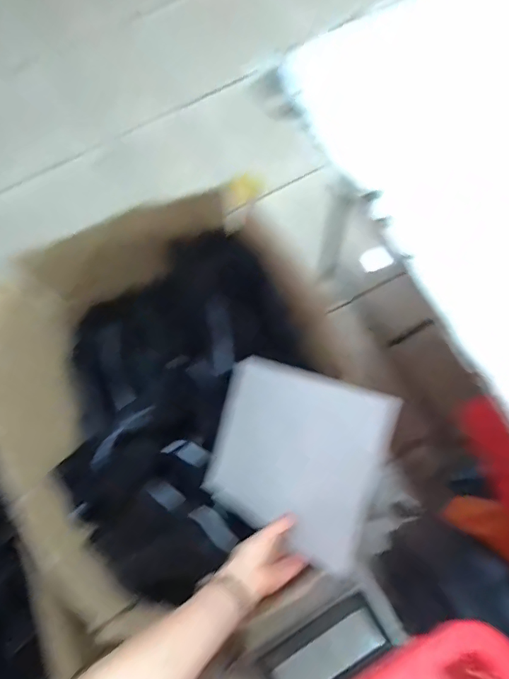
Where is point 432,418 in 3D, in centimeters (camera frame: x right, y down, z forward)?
(40.0, 17.7, 107.1)

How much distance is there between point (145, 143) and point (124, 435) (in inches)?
44.19

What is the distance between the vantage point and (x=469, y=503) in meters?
0.85

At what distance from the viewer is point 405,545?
846 millimetres

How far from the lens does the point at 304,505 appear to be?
675mm

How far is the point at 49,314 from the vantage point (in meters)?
0.89

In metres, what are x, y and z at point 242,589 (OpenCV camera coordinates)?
(-0.013, 0.282, 0.537)

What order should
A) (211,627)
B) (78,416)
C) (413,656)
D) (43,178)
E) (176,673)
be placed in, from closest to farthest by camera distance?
(413,656) → (176,673) → (211,627) → (78,416) → (43,178)

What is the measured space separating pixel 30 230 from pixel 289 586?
1444mm

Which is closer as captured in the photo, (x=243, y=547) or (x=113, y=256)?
(x=243, y=547)

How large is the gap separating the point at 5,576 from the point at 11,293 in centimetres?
42.6

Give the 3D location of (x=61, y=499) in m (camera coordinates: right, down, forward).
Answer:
(-0.312, 0.260, 0.786)

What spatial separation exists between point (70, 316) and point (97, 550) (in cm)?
43.0

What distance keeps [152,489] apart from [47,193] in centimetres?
117.7

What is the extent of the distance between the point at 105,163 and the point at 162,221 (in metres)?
0.97

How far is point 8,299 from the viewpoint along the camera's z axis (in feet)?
2.63

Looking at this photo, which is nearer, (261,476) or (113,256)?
(261,476)

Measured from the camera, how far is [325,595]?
107.3 cm

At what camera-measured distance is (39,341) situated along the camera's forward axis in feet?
2.88

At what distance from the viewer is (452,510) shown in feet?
2.87

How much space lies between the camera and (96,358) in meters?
0.96

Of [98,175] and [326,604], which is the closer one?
[326,604]

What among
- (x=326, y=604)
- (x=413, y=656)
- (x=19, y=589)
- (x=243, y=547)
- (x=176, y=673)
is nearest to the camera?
(x=413, y=656)
